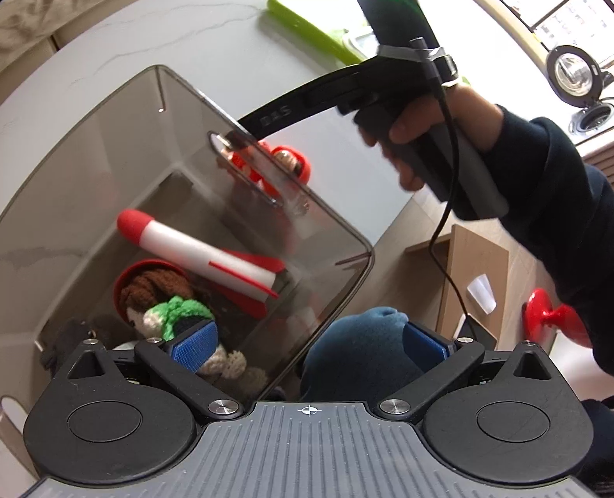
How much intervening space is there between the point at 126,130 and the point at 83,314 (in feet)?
0.61

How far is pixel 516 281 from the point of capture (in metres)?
0.94

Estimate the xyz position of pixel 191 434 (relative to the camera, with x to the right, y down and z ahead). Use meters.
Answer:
(-0.024, 0.038, 0.048)

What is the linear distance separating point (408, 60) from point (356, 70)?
0.04m

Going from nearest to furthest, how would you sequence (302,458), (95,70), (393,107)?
(302,458), (393,107), (95,70)

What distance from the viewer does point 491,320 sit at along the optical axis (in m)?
0.55

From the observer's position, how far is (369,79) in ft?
0.53

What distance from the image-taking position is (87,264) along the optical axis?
239 mm

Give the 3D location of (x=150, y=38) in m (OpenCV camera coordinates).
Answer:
(-0.236, -0.319, 0.307)

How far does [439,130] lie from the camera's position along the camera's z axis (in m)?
0.18

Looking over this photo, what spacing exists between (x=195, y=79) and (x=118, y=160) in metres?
0.18

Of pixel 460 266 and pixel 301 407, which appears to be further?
pixel 460 266

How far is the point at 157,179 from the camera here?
0.890ft

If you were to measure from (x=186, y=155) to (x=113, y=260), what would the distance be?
130 mm

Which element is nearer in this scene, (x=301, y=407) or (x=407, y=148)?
(x=301, y=407)

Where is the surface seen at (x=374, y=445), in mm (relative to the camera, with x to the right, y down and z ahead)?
(13, 38, 46)

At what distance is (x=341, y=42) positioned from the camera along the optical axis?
0.35 metres

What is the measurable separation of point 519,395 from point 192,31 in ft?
1.68

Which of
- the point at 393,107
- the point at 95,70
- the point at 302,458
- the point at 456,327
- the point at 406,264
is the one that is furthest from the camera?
the point at 406,264

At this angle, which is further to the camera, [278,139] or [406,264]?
[406,264]

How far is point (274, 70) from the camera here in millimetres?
341

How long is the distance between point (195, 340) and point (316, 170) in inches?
9.76

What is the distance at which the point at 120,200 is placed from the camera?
241 mm
